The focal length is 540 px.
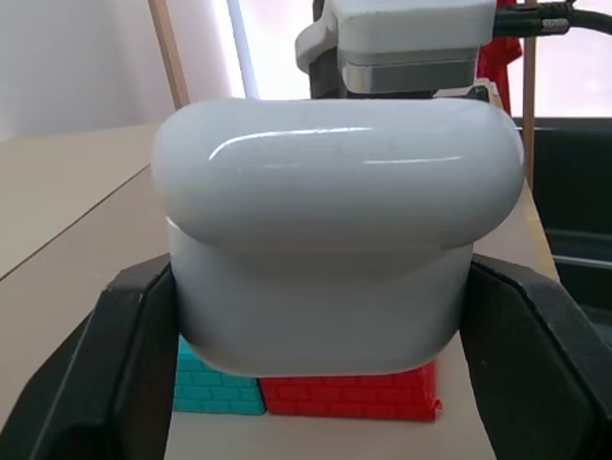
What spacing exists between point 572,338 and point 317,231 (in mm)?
36

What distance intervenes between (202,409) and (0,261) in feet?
0.948

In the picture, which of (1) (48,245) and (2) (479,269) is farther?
(1) (48,245)

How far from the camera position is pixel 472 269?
0.093m

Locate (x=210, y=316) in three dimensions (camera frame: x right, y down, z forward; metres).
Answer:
(-0.016, 0.015, 0.090)

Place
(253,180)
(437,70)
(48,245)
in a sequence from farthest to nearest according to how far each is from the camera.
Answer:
1. (48,245)
2. (437,70)
3. (253,180)

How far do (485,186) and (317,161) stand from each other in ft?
0.076

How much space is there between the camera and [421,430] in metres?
0.210

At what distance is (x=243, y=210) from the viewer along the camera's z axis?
0.075 metres

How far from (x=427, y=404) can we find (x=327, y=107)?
0.541 feet

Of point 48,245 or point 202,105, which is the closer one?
point 202,105

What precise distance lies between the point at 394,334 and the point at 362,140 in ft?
0.116

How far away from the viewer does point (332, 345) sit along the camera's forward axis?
0.094 m

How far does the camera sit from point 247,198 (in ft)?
0.244

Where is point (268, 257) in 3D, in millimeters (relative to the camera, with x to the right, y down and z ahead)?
(-6, 4, 85)

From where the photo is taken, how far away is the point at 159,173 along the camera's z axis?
0.252ft

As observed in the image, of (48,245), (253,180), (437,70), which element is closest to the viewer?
(253,180)

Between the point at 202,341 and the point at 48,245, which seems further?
the point at 48,245

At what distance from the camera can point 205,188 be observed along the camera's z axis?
7.4 cm

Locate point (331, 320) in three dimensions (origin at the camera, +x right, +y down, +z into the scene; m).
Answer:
(0.004, 0.015, 0.091)

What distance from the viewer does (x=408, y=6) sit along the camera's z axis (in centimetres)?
16.5

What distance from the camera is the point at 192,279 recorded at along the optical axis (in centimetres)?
8.7
